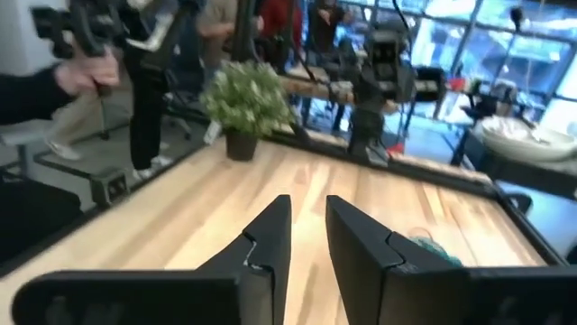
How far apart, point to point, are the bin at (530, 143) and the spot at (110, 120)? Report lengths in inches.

112.8 in or so.

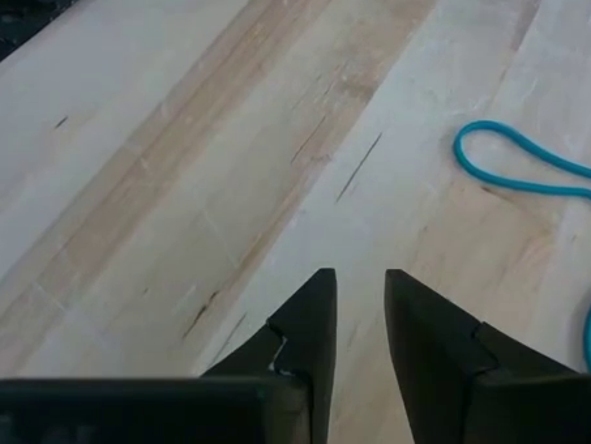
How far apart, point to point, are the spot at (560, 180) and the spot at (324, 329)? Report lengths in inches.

5.5 in or so.

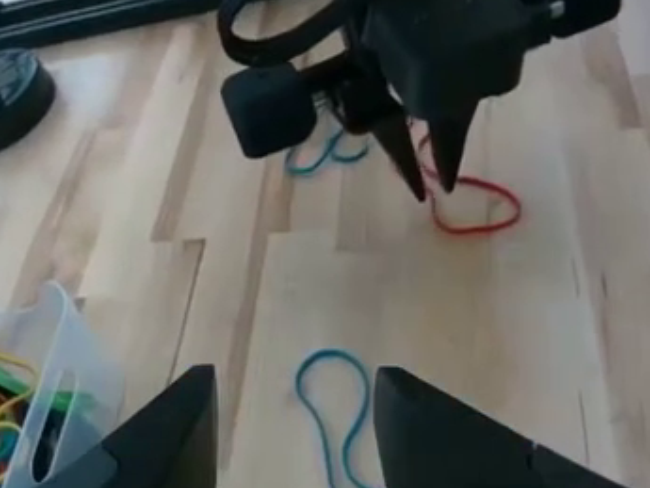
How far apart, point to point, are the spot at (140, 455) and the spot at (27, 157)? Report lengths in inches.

20.2 in or so.

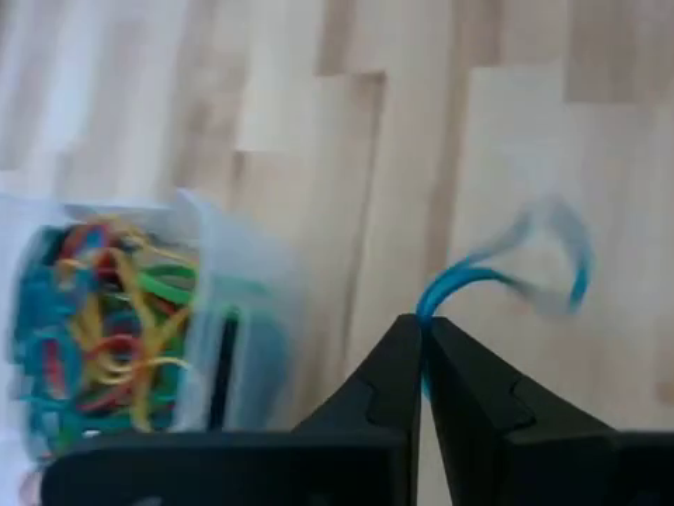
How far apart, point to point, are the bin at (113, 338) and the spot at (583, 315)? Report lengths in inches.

8.1 in or so.

